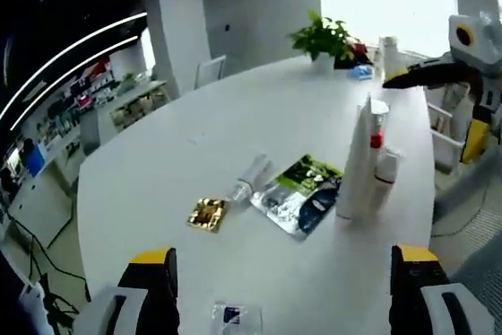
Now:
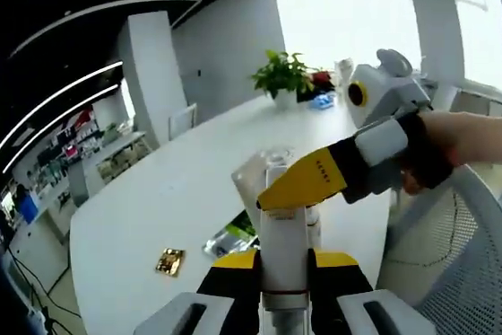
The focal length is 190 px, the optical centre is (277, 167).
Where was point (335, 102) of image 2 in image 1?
[373, 76]
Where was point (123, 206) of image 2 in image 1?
[144, 151]
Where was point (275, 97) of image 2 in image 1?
[315, 59]
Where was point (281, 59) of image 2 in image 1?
[325, 23]
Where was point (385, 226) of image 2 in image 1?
[432, 203]
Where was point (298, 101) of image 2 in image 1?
[336, 68]
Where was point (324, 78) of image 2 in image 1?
[361, 51]
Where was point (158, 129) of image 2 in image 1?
[180, 80]
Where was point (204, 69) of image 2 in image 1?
[234, 25]
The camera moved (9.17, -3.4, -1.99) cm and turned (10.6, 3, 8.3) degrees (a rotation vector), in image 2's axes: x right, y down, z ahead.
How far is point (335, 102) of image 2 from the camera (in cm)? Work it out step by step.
Match in image 1: (373, 76)
Lens distortion: too large to triangulate
Estimated depth ≈ 105.4 cm
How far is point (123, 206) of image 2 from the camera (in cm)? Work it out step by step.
Match in image 1: (144, 151)
Lens distortion: too large to triangulate
Estimated depth ≈ 50.4 cm
